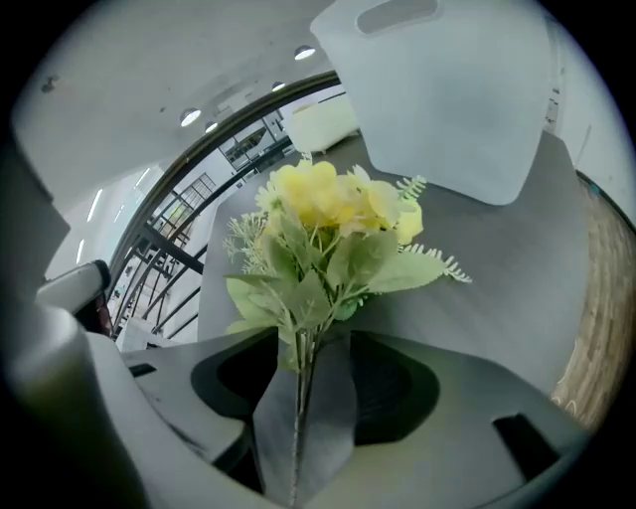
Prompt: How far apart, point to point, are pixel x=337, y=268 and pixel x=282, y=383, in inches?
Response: roughly 4.6 inches

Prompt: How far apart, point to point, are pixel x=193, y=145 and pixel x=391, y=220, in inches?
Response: roughly 30.2 inches

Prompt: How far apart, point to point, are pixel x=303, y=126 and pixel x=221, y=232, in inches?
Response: roughly 13.6 inches

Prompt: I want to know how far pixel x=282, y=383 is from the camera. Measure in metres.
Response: Depth: 0.107 metres.

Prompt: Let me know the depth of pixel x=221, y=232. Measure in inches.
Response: I'd say 13.7 inches.

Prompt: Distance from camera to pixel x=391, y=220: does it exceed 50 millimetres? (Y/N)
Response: Y

